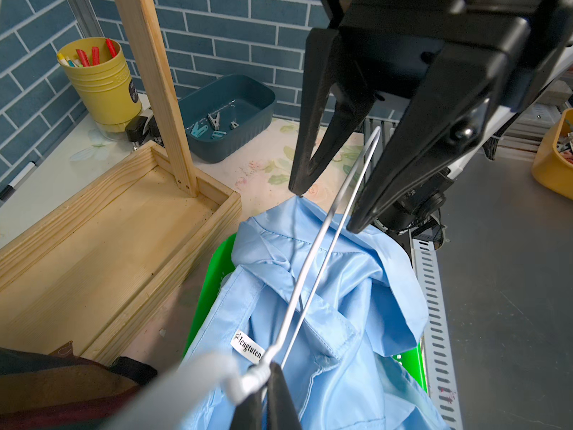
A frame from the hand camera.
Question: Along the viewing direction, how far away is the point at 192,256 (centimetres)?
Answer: Approximately 37.0 centimetres.

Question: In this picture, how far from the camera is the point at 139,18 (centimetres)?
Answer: Around 24.6 centimetres.

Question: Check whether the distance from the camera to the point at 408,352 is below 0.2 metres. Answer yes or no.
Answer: No.

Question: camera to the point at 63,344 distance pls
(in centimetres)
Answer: Roughly 30.5 centimetres.

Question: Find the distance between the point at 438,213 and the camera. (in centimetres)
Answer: It's about 53.2 centimetres away.

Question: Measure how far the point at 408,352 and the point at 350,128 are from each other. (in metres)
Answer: They're about 0.266 metres apart.

